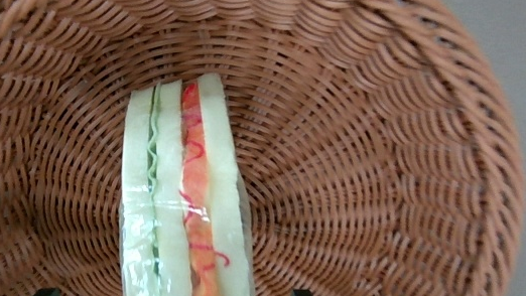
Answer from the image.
Reply with right or left: which side of the basket near (x=366, y=126) is the sandwich near (x=185, y=256) on in the image? -> Left.
Would a 0.086 meters advance along the gripper axis move the fingertips beyond the level of the basket near (x=366, y=126)? Yes or no? -> Yes.
